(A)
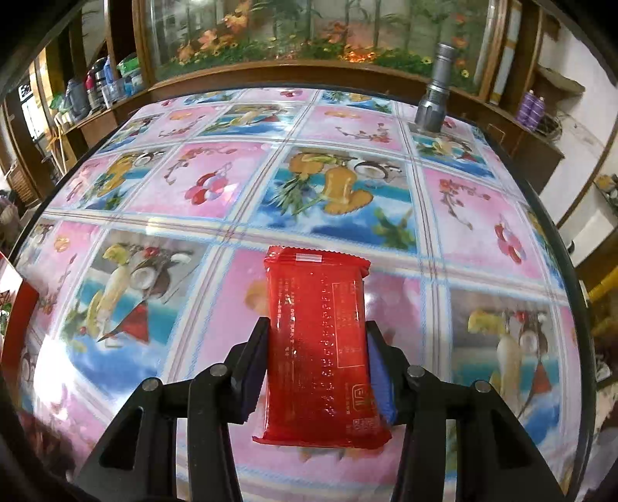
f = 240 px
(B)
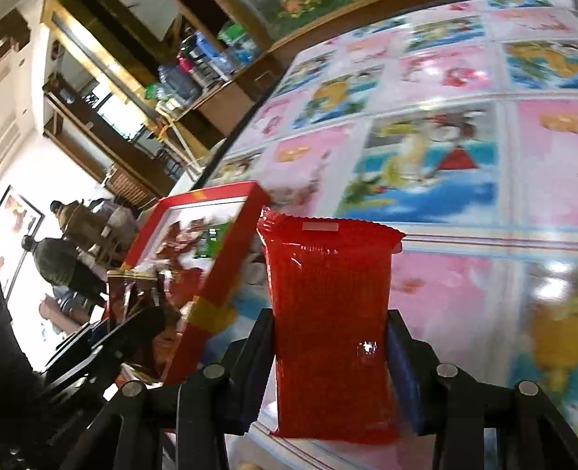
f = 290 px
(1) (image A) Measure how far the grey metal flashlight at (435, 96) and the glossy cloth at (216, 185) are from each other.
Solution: ~33.0 centimeters
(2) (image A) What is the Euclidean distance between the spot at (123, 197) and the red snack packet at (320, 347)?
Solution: ~25.6 centimeters
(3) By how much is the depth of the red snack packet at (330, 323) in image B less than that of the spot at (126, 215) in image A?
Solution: 6.8 centimeters
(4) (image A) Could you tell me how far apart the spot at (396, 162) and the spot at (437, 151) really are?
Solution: ~8.9 centimeters
